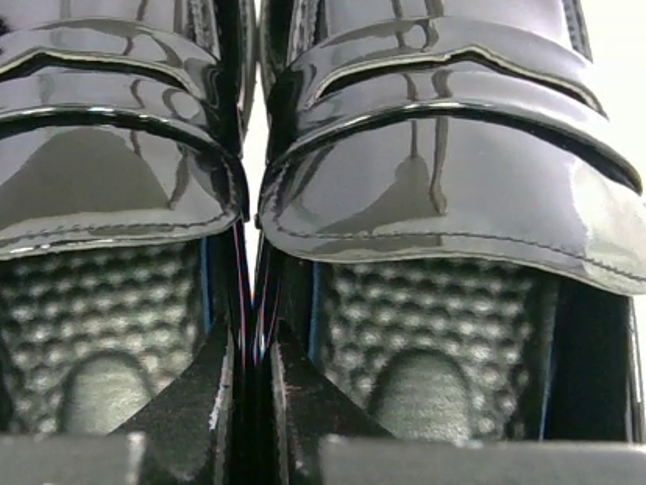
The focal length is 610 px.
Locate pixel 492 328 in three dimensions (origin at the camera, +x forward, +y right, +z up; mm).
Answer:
(137, 37, -19)

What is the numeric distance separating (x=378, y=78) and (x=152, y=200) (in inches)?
2.07

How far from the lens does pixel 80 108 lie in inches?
4.79

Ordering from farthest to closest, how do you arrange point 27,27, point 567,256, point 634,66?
1. point 634,66
2. point 27,27
3. point 567,256

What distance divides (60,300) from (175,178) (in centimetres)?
3.9

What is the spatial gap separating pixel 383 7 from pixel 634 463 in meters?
0.123

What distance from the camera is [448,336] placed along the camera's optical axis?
0.444 feet

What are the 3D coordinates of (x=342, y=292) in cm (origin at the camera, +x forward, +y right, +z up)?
(13.3, 0.4, -1.1)

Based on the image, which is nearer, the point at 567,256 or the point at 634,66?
the point at 567,256

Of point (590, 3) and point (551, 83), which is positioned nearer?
point (551, 83)

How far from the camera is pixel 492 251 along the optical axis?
107 millimetres

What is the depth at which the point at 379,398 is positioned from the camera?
0.127m

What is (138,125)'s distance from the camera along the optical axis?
127 millimetres

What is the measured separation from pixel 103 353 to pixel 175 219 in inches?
1.43

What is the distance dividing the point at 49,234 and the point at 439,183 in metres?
0.071

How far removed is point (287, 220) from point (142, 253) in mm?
39

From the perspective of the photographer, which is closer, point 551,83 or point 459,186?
point 459,186

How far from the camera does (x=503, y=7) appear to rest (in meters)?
0.140

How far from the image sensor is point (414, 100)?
123 millimetres

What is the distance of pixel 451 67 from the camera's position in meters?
0.129

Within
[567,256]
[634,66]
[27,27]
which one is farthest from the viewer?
[634,66]

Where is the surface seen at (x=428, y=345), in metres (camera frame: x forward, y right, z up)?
(0.134, 0.022, -0.022)

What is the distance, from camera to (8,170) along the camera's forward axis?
0.373 feet
